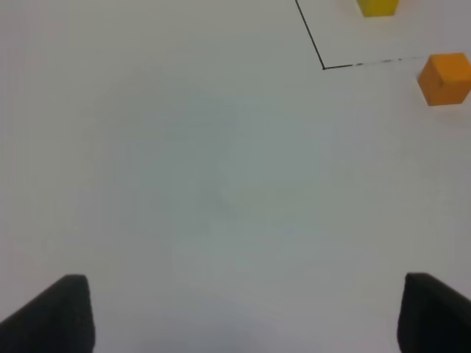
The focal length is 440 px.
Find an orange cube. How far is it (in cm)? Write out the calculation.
Position in the image: (445, 78)
Opposite edges: (444, 54), (444, 104)
Span in pixels = 104 − 54 = 50 px
Real span ≈ 5.5 cm
Depth = focal length × real span ÷ span in pixels = 440 × 5.5 ÷ 50 = 48.4 cm
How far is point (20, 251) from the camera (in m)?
0.395
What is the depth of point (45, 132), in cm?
46.7
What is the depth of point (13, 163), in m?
0.445
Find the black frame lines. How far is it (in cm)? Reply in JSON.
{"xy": [309, 33], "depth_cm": 56.6}
